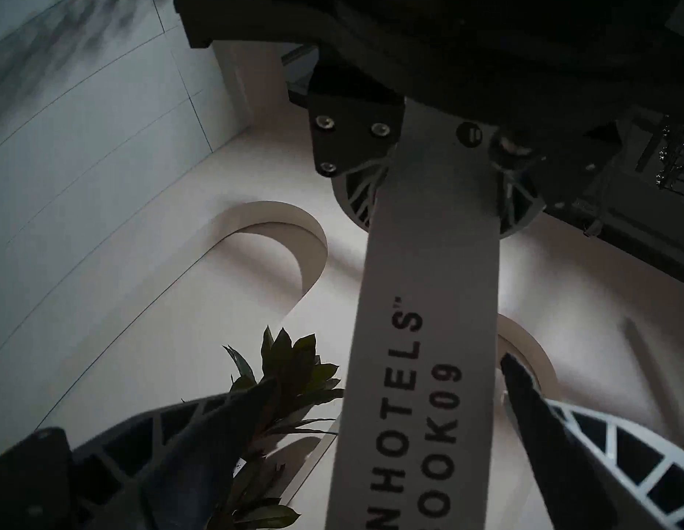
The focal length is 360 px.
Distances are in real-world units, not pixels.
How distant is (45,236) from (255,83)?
1.566 metres

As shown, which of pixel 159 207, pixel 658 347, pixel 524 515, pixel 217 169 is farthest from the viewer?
pixel 217 169

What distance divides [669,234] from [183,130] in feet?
14.646

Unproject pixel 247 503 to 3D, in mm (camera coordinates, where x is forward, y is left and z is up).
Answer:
(1192, 356, -852)

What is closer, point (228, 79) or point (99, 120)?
point (99, 120)

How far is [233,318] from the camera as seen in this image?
6.357 feet

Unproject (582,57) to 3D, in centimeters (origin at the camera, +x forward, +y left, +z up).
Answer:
(6.1, -4.6, 4.2)

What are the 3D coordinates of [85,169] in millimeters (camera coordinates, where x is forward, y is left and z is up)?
(1803, 1331, 504)

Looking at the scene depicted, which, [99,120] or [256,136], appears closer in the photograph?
[99,120]

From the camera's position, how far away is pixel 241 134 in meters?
2.557

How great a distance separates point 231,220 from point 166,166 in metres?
0.512

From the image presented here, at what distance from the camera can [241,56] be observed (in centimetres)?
222.1

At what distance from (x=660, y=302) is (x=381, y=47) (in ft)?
7.419

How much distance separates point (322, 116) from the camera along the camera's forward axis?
3.96 inches

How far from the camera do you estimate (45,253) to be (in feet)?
5.871

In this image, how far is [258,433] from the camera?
49.62 inches

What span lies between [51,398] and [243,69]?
2194 mm

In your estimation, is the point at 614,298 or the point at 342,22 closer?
the point at 342,22

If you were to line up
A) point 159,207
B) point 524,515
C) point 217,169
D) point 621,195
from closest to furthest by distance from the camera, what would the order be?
point 524,515, point 159,207, point 217,169, point 621,195

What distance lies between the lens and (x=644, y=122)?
2682 millimetres

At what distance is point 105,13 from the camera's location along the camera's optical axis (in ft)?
4.898

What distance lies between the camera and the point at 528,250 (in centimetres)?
183.8

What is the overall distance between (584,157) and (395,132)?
5.3 centimetres
